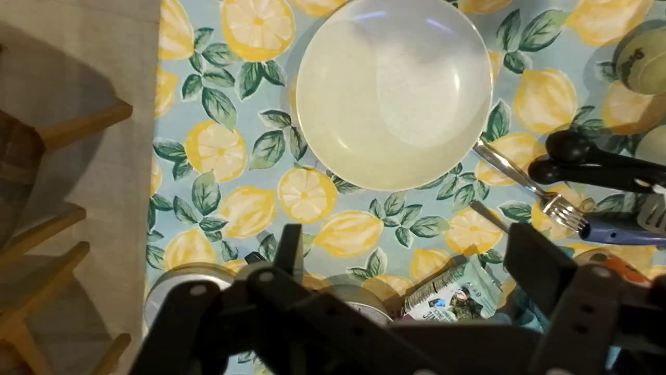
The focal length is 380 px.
Please verify whether the lens is less than 1000 millimeters from the fork at <520, 177>. Write 1 for yes and 0 for no.
Answer:
1
I wonder if the surface at <367, 321> is further away from the camera than the snack packet at <457, 295>. Write 1 for yes and 0 for no.
Answer:
0
Estimate the real-world distance between the black measuring spoons at <598, 162> and the fork at <520, 177>. Report lengths in mm.
Answer:
Estimated: 83 millimeters.
If I'm looking through this camera, how far away is the shallow white dish at <394, 99> in mm?
Answer:
Approximately 442 millimeters.
The surface at <339, 45> from the surface at <209, 155>, distance in mm?
Answer:
Somewhere around 206 millimeters.
What's the camera's distance to the black measuring spoons at <598, 162> in mm?
Answer:
That's 425 millimeters.
If I'm looking through this camera, how far away is the surface at <209, 155> in mm?
Answer:
472 millimeters from the camera.
